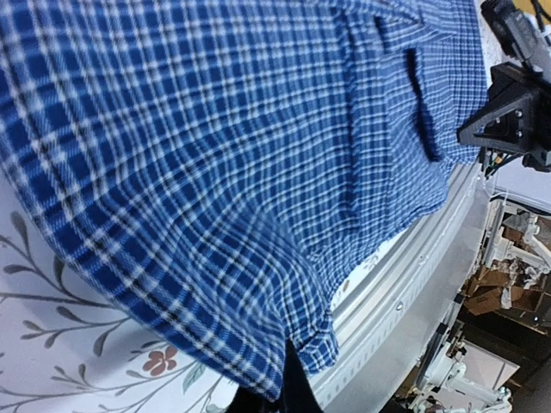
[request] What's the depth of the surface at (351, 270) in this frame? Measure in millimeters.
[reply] 162 millimetres
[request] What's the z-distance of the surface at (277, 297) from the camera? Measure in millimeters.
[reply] 99 millimetres
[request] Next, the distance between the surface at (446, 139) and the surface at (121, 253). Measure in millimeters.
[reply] 223 millimetres
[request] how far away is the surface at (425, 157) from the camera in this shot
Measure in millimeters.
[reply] 178 millimetres
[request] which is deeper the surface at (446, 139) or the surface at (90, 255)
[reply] The surface at (446, 139)
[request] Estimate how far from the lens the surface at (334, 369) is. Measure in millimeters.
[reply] 213 millimetres
